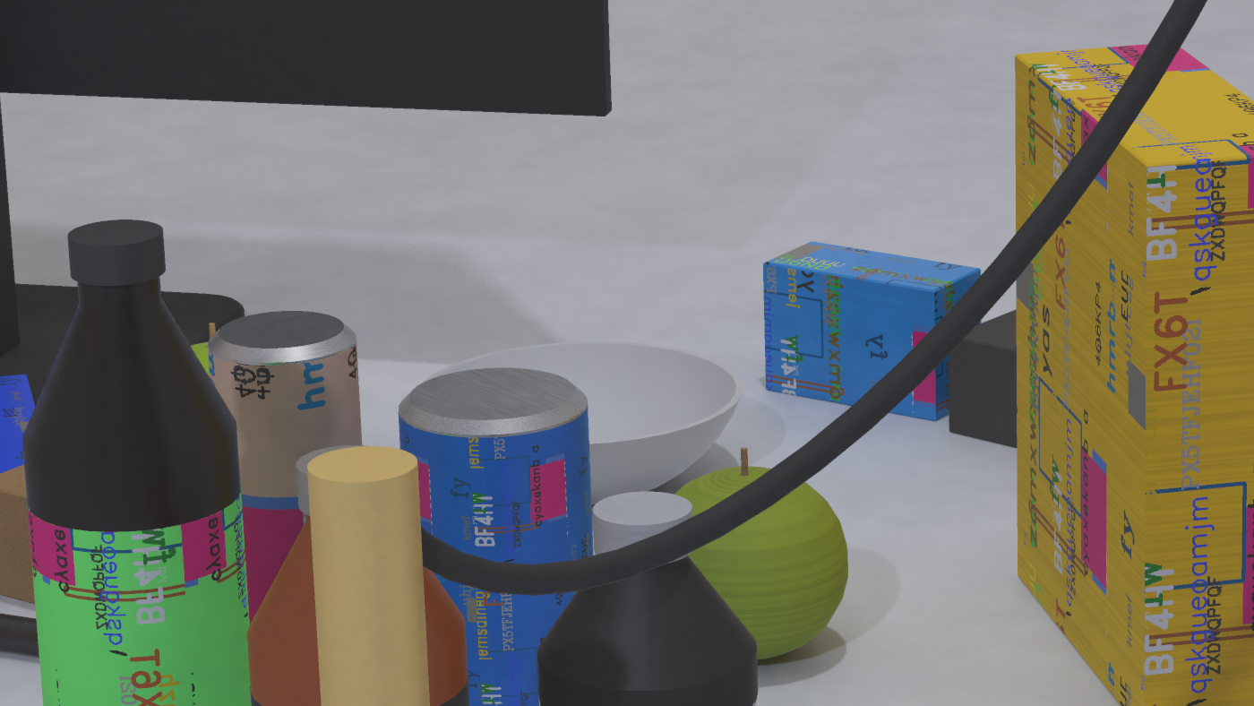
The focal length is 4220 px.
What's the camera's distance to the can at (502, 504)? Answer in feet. 4.7 feet.
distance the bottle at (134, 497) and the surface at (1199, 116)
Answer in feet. 1.3 feet.
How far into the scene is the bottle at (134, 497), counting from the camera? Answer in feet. 4.3 feet.
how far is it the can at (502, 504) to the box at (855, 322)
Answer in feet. 1.3 feet.
